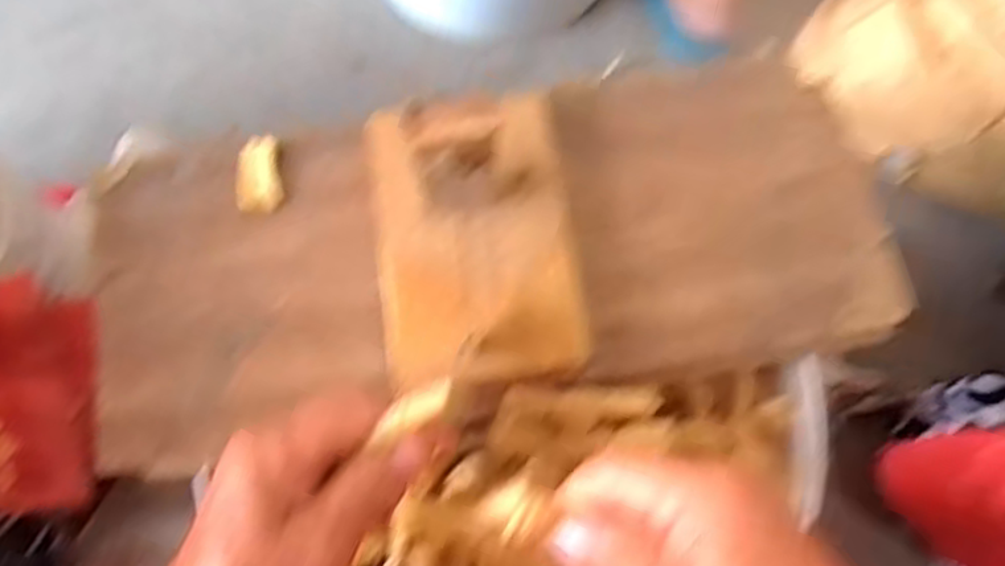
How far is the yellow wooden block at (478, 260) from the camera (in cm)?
42.9
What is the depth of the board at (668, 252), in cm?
43.6
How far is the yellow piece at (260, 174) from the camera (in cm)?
45.4
